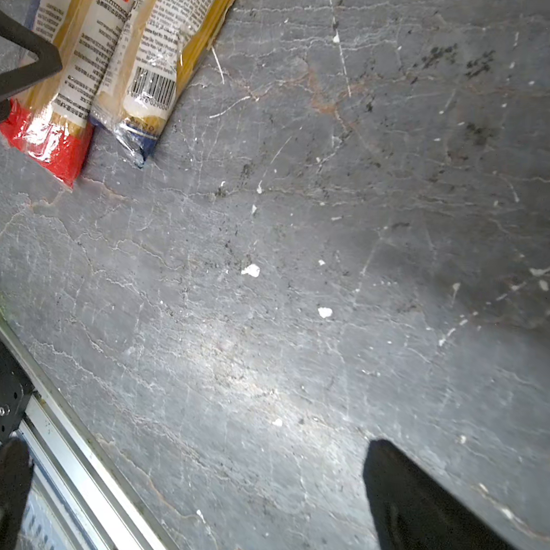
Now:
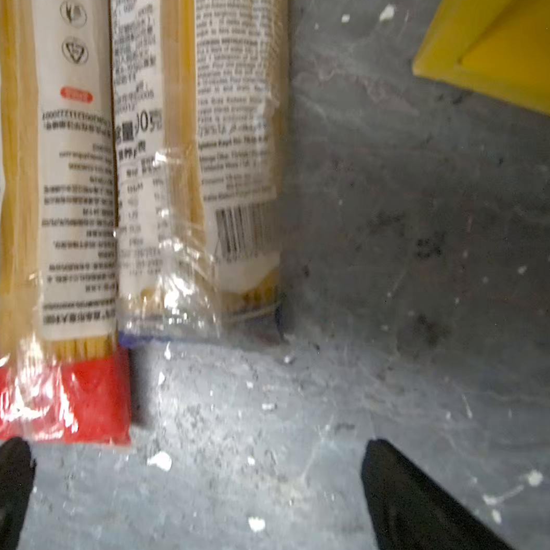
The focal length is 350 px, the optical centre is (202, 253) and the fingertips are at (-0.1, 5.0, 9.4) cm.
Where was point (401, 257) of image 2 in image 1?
[453, 80]
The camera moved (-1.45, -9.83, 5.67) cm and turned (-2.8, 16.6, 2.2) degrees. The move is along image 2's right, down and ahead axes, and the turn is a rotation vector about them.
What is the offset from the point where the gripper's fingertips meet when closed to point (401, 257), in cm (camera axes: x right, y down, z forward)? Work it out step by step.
Match in image 1: (453, 80)
Lens distortion: small
Without the rotation = (453, 80) rotated by (2.8, -16.6, -2.2) degrees = (321, 78)
Disparity in y = 78 − 257 = -179 px
Pixels from centre = 78 − 253 = -175 px
Depth = (focal length × move down − pixels from centre × move ahead) / disparity = (350 × (-9.83) − (-175) × 5.67) / (-179) = (-3440.5 − (-992.25)) / (-179) = -2448.25 / (-179) = 13.7 cm
Right of the camera = (x − centre x) × depth / focal length = (401 − 202) × 13.7 / 350 = 7.8 cm
Down from the camera = (y − centre y) × depth / focal length = (257 − 253) × 13.7 / 350 = 0.2 cm
From the fingertips = (right, down, depth) − fingertips = (7.8, 0.2, 13.7) − (-0.1, 5.0, 9.4) = (7.9, -4.8, 4.3) cm
Between the fingers? no
